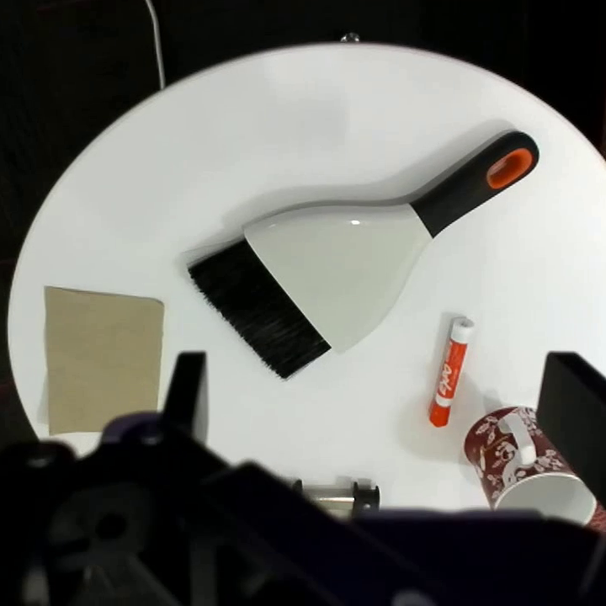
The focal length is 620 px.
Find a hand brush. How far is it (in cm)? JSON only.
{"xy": [301, 284], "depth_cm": 51.4}
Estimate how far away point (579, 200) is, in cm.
51.0
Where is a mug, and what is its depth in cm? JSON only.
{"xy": [551, 493], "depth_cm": 60.3}
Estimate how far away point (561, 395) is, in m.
0.148
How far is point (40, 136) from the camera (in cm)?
117.6
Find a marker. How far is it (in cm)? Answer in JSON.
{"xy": [462, 329], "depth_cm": 55.7}
